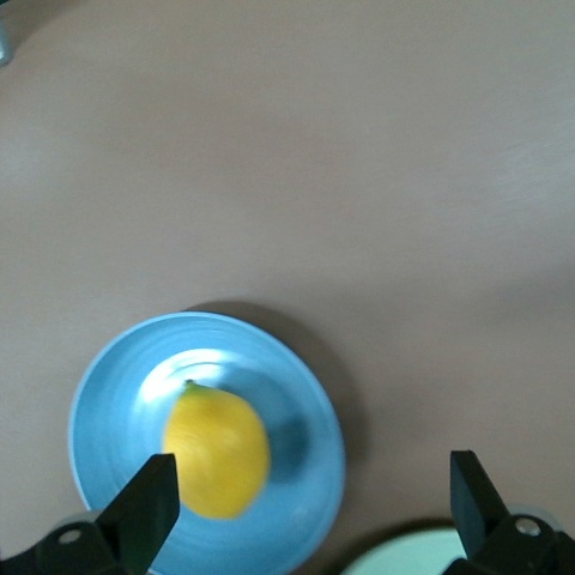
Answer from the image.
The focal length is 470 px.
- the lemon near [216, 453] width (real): 0.07 m.
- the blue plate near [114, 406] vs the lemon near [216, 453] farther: The blue plate.
